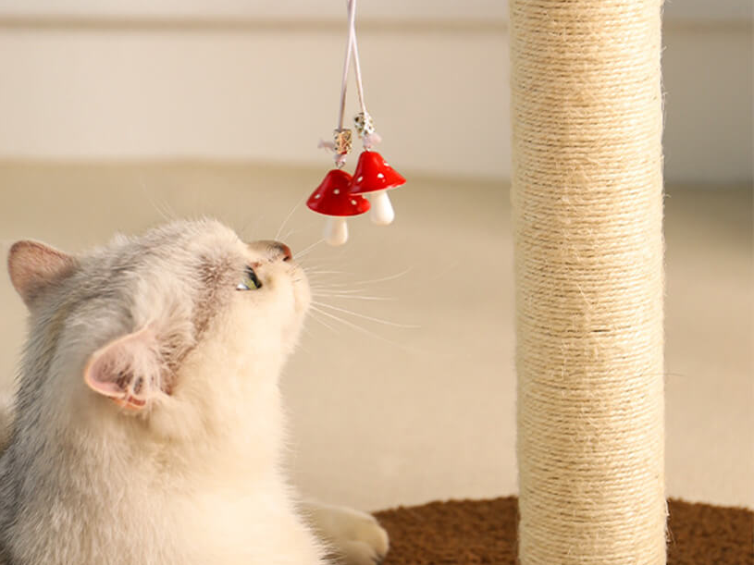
Give the depth of the red mushroom toy at (337,204) relative to the camera. Tell me briefly.
Answer: 31.7 inches or so.
